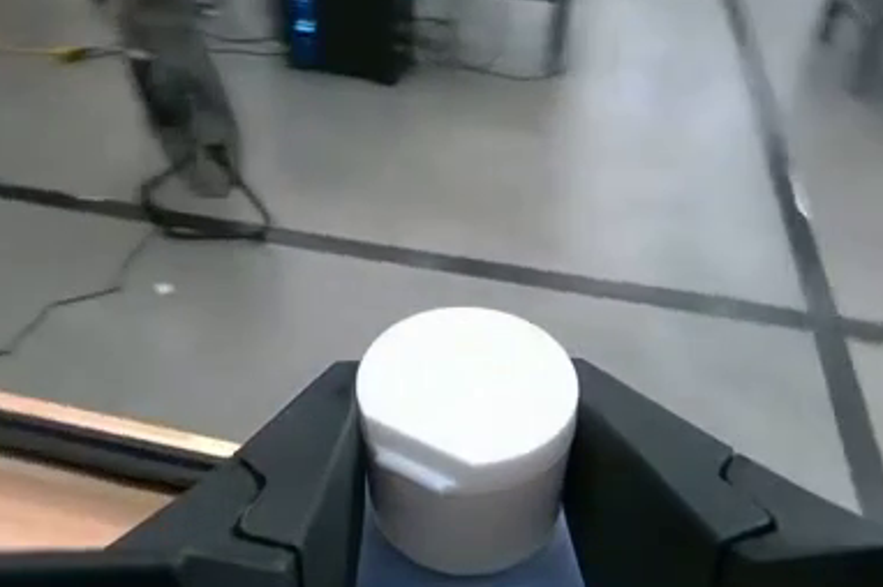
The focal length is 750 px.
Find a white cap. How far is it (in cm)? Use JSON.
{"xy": [465, 377], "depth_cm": 9.3}
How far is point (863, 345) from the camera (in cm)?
175.7
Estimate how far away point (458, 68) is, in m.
2.951
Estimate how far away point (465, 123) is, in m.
2.593
